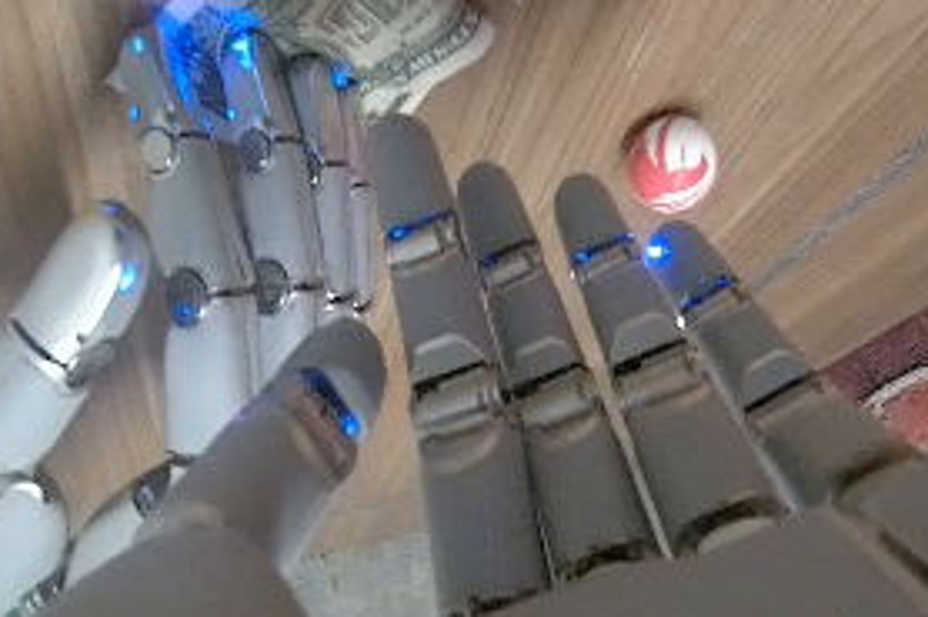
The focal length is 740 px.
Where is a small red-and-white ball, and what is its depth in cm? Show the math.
Location: (672, 148)
Opposite edges: (632, 163), (716, 163)
Size in pixels = 716 - 632 = 84 px
Real size: about 2.9 cm
Depth = focal length * real size / size in pixels = 740 * 2.9 / 84 = 25.5 cm
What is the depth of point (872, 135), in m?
0.336
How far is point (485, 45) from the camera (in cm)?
21.5
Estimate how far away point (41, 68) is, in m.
0.183
